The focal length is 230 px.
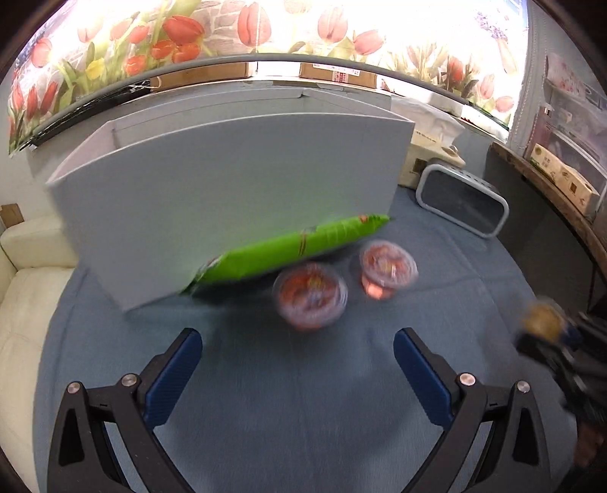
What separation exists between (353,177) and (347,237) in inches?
2.67

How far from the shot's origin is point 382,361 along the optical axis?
143mm

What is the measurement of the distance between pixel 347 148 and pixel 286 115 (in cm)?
5.9

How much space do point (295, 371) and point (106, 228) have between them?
14.7cm

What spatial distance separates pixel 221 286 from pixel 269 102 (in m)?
0.265

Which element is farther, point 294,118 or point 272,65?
point 272,65

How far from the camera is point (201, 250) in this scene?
0.154 meters

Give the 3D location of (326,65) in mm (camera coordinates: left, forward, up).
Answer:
(-71, 453, 520)

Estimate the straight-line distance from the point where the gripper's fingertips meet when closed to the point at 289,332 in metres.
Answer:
0.029

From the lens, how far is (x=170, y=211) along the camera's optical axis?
122 mm

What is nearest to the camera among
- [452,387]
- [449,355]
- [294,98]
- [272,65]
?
[452,387]

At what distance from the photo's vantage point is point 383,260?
16.9cm

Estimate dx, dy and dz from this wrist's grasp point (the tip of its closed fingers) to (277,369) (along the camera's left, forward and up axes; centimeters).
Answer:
(1.4, 0.6, -3.3)

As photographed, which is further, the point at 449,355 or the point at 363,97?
the point at 363,97

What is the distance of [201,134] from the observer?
0.333ft

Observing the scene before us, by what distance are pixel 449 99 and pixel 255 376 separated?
721 mm

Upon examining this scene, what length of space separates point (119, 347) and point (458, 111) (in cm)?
82.7

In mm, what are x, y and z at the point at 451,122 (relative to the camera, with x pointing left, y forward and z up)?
(-228, 248, 210)

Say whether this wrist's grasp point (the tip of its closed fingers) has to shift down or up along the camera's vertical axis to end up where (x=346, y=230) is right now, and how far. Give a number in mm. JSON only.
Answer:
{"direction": "up", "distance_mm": 54}

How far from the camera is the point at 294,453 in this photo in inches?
3.91

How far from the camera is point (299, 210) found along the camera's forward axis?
0.179 metres

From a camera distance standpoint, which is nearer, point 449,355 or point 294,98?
point 449,355

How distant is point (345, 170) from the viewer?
6.79 inches

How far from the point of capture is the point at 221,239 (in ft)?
0.517

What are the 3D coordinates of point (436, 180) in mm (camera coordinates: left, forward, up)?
(-178, 254, 107)

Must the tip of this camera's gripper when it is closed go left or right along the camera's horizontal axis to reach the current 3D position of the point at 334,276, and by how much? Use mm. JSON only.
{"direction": "right", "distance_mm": 23}

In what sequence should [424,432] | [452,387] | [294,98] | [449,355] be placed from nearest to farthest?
[452,387] < [424,432] < [449,355] < [294,98]
